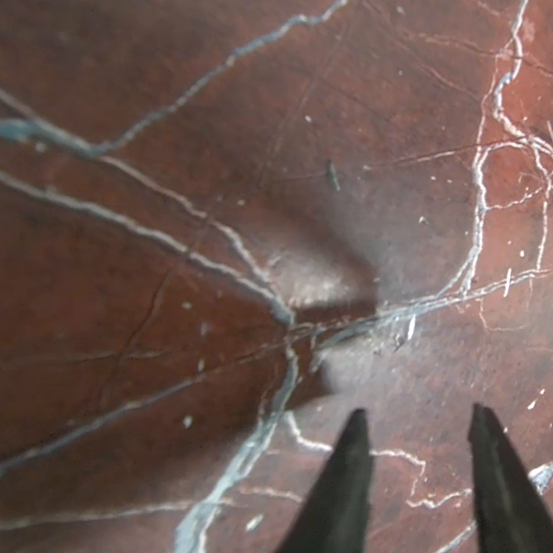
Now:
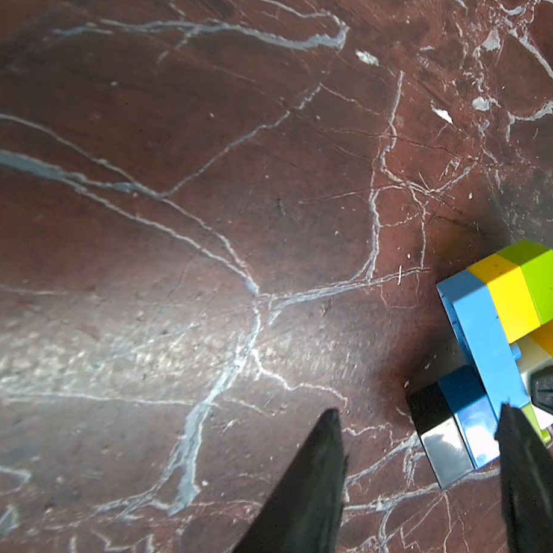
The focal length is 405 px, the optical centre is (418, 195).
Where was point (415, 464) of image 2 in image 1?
hidden
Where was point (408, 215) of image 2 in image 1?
[526, 190]
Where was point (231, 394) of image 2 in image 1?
[252, 482]
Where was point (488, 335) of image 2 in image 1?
moved
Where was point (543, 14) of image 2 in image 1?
out of view
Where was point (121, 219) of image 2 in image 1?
[15, 197]
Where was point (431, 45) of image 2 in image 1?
out of view
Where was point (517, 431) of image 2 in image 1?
on the gripper
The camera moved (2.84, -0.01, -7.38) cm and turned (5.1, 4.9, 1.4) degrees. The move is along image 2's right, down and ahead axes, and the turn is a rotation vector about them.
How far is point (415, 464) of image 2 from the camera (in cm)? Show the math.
Same point in image 1: hidden, so can't triangulate
Depth by eye ≈ 23.7 cm
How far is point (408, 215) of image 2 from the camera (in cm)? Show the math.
Same point in image 1: (526, 190)
Lens distortion: small
With the camera's turn undone = (526, 190) rotated by (-5.1, -4.9, -1.4) degrees = (490, 224)
Disparity in x = 490 - 408 = 82 px
Pixels from centre = 490 - 418 = 72 px
Depth = (focal length * move right - pixels from centre * move ahead) / disparity = (405 * 2.84 - 72 * (-7.38)) / 82 = (1150.2 - (-531.36)) / 82 = 1681.56 / 82 = 20.5 cm
